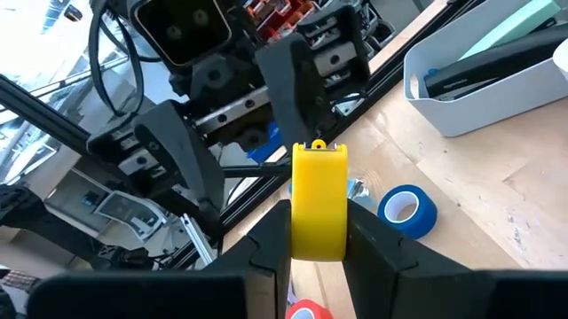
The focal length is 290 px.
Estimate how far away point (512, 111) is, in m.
0.315
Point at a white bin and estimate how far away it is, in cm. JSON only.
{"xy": [535, 87], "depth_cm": 29.0}
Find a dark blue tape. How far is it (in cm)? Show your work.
Position in the image: (417, 226)
Edge pixels: (386, 195), (434, 224)
Span in pixels = sqrt((434 - 386)**2 + (224 - 195)**2) = 56 px
Physical span ~ 6.1 cm
Depth = focal length * physical span / span in pixels = 290 * 6.1 / 56 = 31.6 cm
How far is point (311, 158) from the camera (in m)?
0.091
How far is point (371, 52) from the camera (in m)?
2.042
